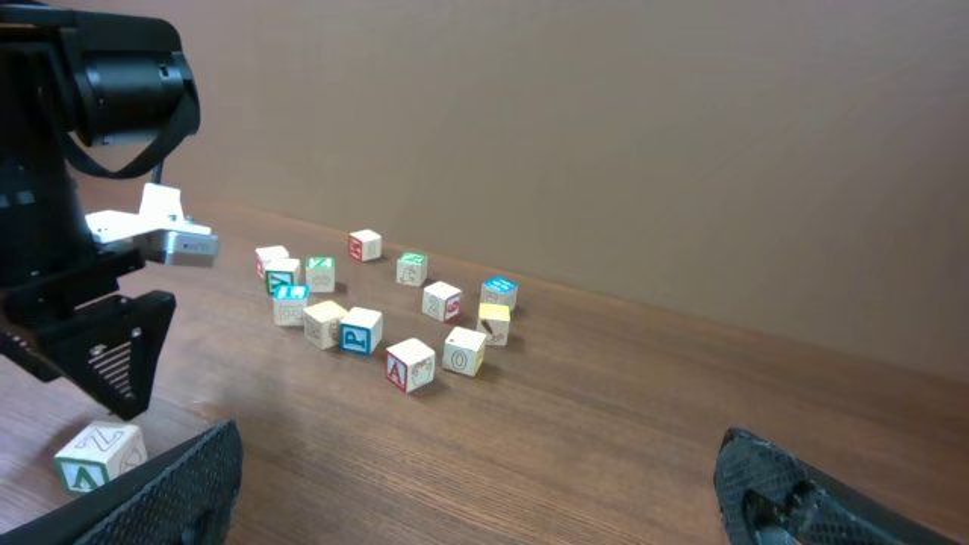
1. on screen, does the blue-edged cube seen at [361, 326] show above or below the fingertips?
Above
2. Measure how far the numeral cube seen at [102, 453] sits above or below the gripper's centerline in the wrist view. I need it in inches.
5.5in down
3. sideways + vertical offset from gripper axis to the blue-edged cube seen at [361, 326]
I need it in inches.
4.2in left, then 6.0in down
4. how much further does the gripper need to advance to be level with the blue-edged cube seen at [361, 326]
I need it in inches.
11.9in
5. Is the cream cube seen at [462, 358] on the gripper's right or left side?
Left
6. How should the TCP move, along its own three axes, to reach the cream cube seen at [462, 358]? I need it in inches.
0.7in left, then 6.9in down, then 11.2in forward
